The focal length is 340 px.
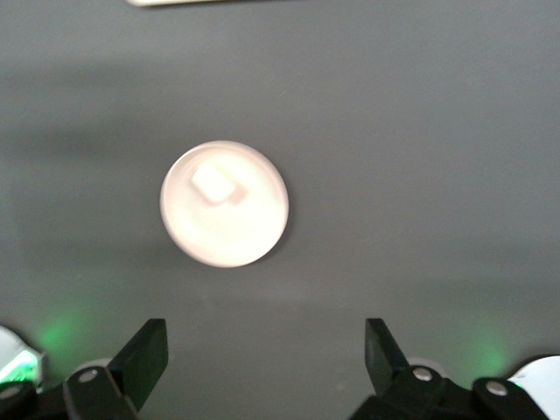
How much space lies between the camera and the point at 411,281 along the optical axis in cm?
54.9

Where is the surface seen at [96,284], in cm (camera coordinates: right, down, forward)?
(-33.6, 13.3, 60.9)

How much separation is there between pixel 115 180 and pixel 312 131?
331mm

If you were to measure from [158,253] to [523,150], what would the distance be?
0.589 meters

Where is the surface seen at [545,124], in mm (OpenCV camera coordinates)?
(369, -121, 469)

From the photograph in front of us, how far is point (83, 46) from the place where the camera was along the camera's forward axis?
0.502 meters

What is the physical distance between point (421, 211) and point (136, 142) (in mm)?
457

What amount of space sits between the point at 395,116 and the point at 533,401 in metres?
0.446

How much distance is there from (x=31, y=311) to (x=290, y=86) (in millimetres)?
632

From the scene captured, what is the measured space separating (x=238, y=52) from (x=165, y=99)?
0.130 m

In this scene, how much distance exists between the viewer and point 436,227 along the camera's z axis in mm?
522

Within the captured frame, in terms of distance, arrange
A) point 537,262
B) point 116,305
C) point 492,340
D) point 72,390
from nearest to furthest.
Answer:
point 72,390 → point 537,262 → point 492,340 → point 116,305

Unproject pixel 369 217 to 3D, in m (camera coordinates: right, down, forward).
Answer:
(0.136, 0.009, 0.528)

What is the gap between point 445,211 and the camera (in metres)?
0.514

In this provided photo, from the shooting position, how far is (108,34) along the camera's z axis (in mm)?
494

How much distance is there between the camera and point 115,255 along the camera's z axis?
0.590 m

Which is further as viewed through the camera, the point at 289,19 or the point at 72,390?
the point at 289,19

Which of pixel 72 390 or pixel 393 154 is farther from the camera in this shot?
pixel 393 154

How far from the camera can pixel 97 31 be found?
0.494m

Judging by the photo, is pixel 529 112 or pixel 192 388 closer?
pixel 529 112

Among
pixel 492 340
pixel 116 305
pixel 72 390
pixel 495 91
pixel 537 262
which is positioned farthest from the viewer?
pixel 116 305

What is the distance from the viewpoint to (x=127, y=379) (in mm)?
117

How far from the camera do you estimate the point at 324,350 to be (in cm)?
59.9
